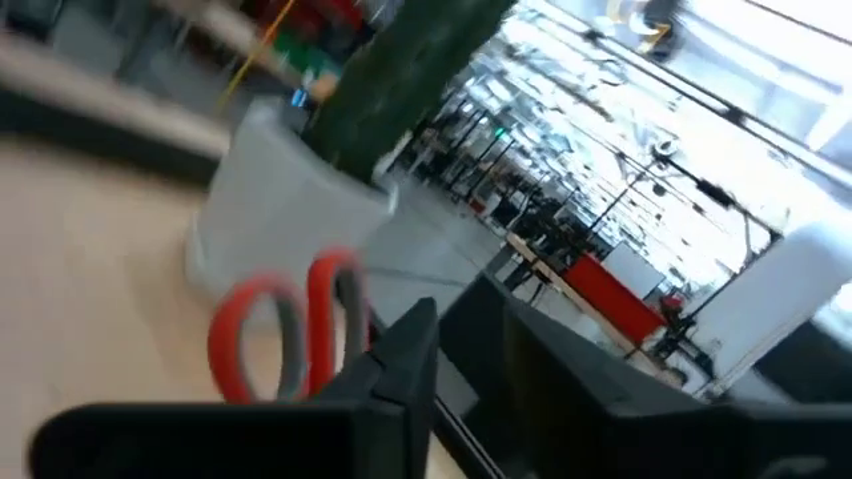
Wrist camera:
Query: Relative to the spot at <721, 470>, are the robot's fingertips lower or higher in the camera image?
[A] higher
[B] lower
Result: [A]
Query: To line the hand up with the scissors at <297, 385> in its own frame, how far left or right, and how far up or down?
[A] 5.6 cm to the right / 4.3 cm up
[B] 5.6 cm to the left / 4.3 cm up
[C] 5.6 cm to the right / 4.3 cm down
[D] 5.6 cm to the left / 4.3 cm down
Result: [D]
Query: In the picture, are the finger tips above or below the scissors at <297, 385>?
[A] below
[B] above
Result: [B]
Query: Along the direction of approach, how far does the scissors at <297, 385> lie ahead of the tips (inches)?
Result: 1.0 in.
